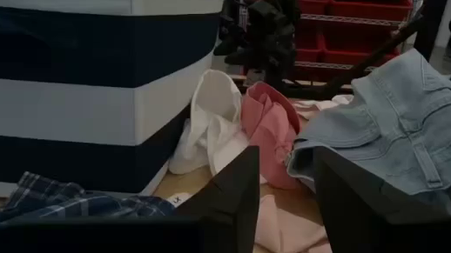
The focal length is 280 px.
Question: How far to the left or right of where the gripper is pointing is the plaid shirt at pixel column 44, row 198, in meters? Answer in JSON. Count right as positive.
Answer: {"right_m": -0.235}

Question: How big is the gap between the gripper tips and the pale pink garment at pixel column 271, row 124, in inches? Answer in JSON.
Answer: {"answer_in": 11.4}

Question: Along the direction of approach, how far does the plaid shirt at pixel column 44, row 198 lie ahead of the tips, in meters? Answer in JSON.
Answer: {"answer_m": 0.142}

